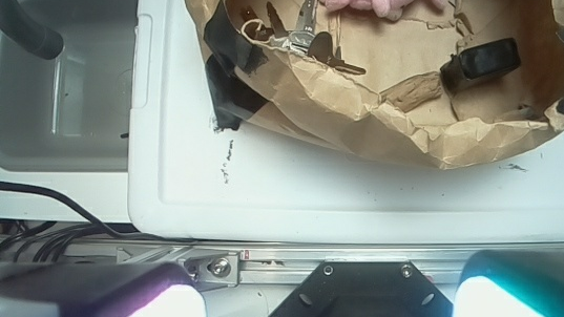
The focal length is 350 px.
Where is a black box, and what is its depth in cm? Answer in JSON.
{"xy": [482, 64], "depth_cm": 24.2}
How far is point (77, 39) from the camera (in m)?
0.298
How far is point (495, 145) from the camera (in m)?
0.180
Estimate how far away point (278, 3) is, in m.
0.288
